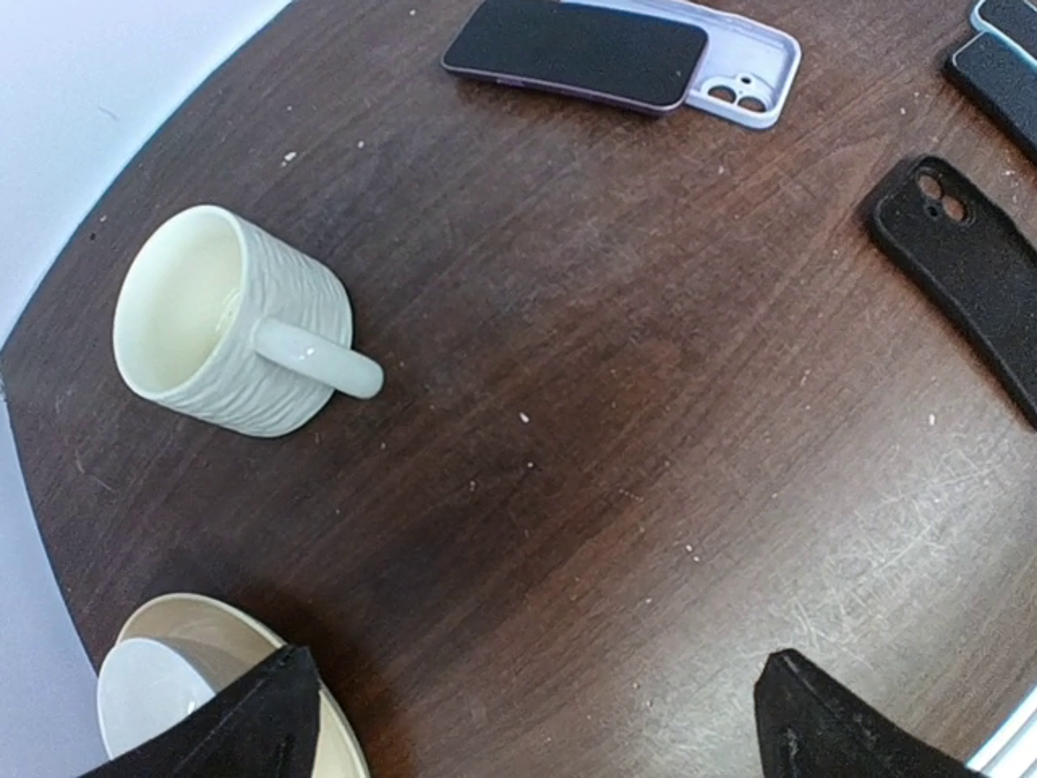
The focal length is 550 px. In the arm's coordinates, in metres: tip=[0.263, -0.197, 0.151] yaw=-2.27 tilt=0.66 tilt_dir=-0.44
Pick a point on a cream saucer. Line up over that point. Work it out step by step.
Cream saucer: at (185, 619)
Where the gripper would land: (601, 592)
Error right in the image ~ -0.214 m
Error up in the image ~ -0.031 m
Image right, in the arm's axes = (cos(yaw), sin(yaw)) = (cos(-2.27), sin(-2.27)) = (-0.644, -0.765)
Image up, in the arm's axes = (-sin(yaw), cos(yaw)) = (0.765, -0.644)
Move = error right * image right + error up * image up = -0.214 * (-0.644, -0.765) + (-0.031) * (0.765, -0.644) = (0.114, 0.184) m
Target = tip + move = (0.263, -0.197) + (0.114, 0.184) = (0.377, -0.013) m
Distance to move = sqrt(0.114**2 + 0.184**2) = 0.216 m
Lined up already (within 0.02 m)? 0.216 >= 0.02, so no
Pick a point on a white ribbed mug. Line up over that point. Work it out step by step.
White ribbed mug: at (232, 333)
Where the gripper would land: (601, 592)
Error right in the image ~ -0.133 m
Error up in the image ~ 0.100 m
Image right, in the arm's axes = (cos(yaw), sin(yaw)) = (cos(-2.27), sin(-2.27)) = (-0.644, -0.765)
Image up, in the arm's axes = (-sin(yaw), cos(yaw)) = (0.765, -0.644)
Move = error right * image right + error up * image up = -0.133 * (-0.644, -0.765) + 0.100 * (0.765, -0.644) = (0.162, 0.037) m
Target = tip + move = (0.263, -0.197) + (0.162, 0.037) = (0.425, -0.160) m
Distance to move = sqrt(0.162**2 + 0.037**2) = 0.166 m
Lined up already (within 0.02 m)? 0.166 >= 0.02, so no
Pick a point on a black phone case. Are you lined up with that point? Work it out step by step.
Black phone case: at (974, 266)
Where the gripper would land: (601, 592)
Error right in the image ~ 0.201 m
Error up in the image ~ 0.146 m
Image right, in the arm's axes = (cos(yaw), sin(yaw)) = (cos(-2.27), sin(-2.27)) = (-0.644, -0.765)
Image up, in the arm's axes = (-sin(yaw), cos(yaw)) = (0.765, -0.644)
Move = error right * image right + error up * image up = 0.201 * (-0.644, -0.765) + 0.146 * (0.765, -0.644) = (-0.018, -0.248) m
Target = tip + move = (0.263, -0.197) + (-0.018, -0.248) = (0.245, -0.445) m
Distance to move = sqrt((-0.018)**2 + (-0.248)**2) = 0.249 m
Lined up (within 0.02 m)? 0.249 >= 0.02, so no
